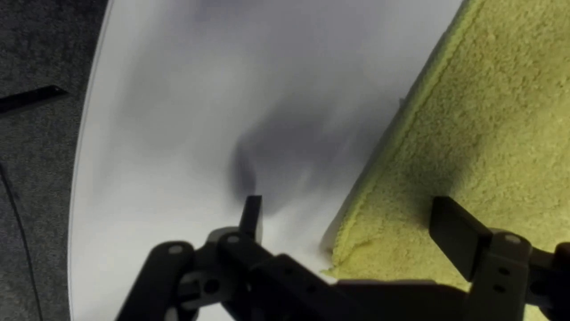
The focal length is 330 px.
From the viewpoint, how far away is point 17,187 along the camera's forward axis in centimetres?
109.6

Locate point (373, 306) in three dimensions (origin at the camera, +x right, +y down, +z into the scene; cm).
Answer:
(2.2, 3.8, 8.5)

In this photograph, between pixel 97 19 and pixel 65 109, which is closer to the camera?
pixel 97 19

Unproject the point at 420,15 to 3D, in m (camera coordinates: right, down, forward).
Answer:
(0.052, -0.057, 0.128)

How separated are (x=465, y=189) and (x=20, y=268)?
5.245 ft

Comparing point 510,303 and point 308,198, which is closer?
point 510,303

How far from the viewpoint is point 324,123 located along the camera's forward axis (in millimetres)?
149

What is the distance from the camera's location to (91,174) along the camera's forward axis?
17.0 centimetres

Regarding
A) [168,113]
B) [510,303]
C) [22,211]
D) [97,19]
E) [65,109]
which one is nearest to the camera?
[510,303]

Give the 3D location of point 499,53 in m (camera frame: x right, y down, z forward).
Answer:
(0.086, -0.044, 0.133)

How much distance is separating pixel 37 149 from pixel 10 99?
3.065 feet

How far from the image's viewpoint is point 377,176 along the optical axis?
158 mm

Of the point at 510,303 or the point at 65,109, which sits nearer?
the point at 510,303

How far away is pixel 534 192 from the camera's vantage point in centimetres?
15.7

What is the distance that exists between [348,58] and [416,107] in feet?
0.12

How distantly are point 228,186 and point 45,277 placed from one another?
58.30 inches

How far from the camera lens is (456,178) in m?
0.16

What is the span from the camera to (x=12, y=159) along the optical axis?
3.456 feet

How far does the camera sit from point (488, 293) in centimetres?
8.3

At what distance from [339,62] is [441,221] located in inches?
3.42

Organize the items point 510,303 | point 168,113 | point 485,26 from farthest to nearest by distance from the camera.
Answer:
point 168,113
point 485,26
point 510,303

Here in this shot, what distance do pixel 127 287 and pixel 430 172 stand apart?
0.19 m

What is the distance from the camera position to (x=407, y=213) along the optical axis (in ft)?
0.55
